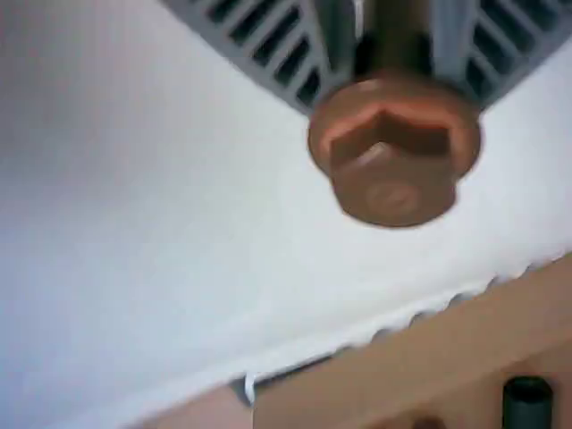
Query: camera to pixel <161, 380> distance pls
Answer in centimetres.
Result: 27.5
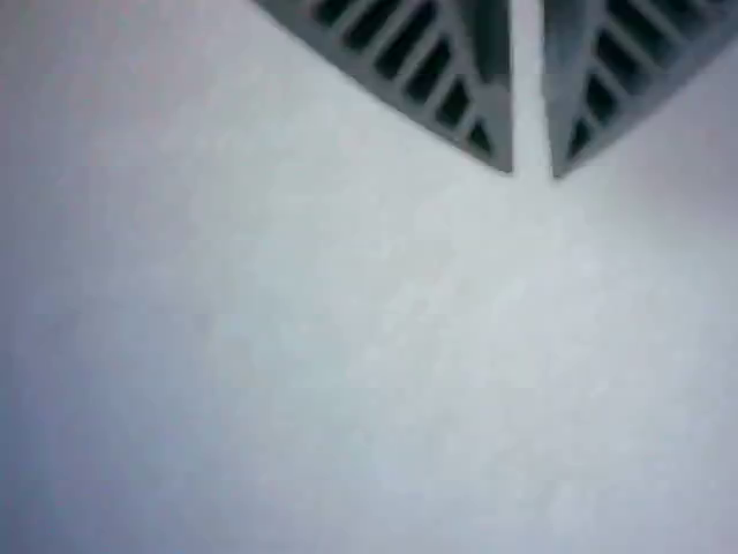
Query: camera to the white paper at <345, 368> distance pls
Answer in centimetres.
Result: 17.6
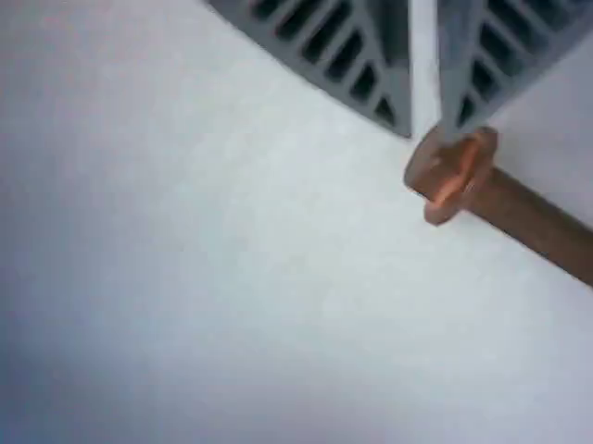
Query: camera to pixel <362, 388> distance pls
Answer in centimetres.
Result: 16.6
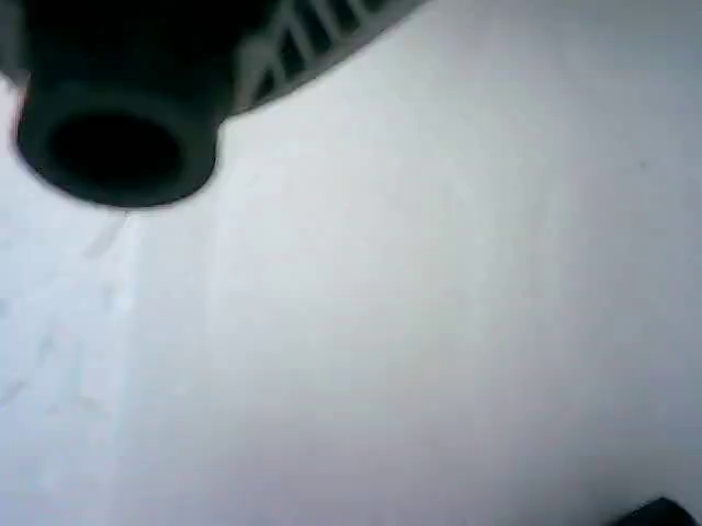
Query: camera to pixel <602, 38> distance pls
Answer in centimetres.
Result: 21.3
